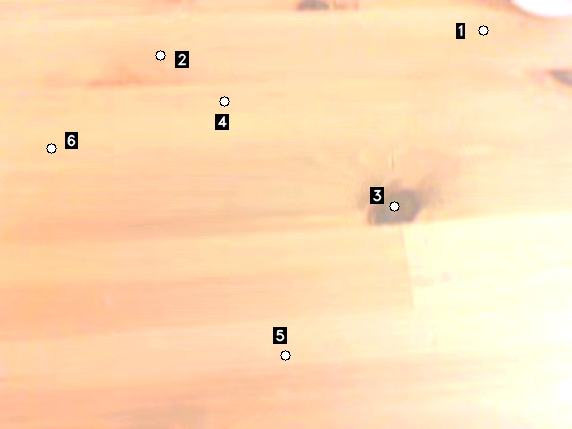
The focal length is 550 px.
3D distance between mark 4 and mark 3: 4.3 inches
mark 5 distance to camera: 10.6 inches
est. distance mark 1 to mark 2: 7.4 inches
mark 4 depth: 12.0 inches
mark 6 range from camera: 11.3 inches
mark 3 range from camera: 11.5 inches
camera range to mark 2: 12.2 inches
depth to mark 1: 12.8 inches
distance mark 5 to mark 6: 6.3 inches
